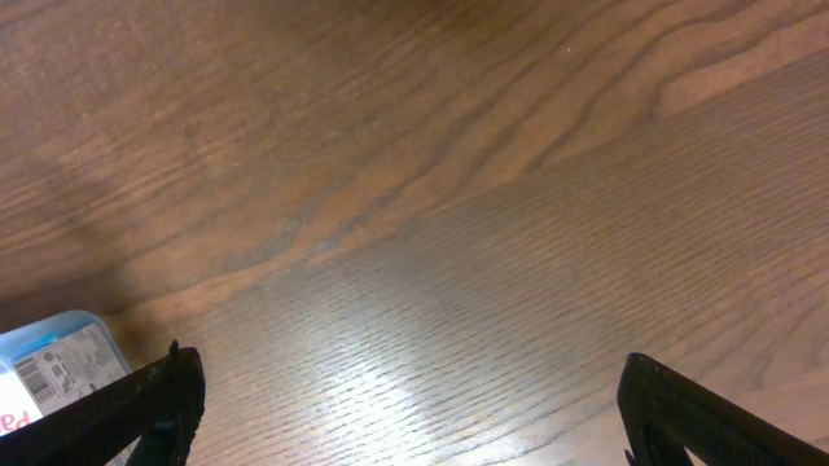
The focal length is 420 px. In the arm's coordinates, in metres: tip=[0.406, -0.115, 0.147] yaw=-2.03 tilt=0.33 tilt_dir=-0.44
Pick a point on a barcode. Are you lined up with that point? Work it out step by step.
Barcode: at (30, 374)
Going straight down, the gripper lands at: (413, 263)
Offset right in the picture: about -0.189 m
Offset up in the picture: about -0.049 m
Picture right, in the arm's axes = (cos(yaw), sin(yaw)) = (cos(-2.03), sin(-2.03)) = (-0.443, -0.896)
Picture up, in the arm's axes = (-sin(yaw), cos(yaw)) = (0.896, -0.443)
Move = offset right * picture right + offset up * picture up = -0.189 * (-0.443, -0.896) + (-0.049) * (0.896, -0.443) = (0.040, 0.191) m
Target = tip + move = (0.406, -0.115) + (0.040, 0.191) = (0.446, 0.076) m
Length of the move = sqrt(0.040^2 + 0.191^2) = 0.195 m
Lined up (within 0.02 m)? 0.195 >= 0.02, so no
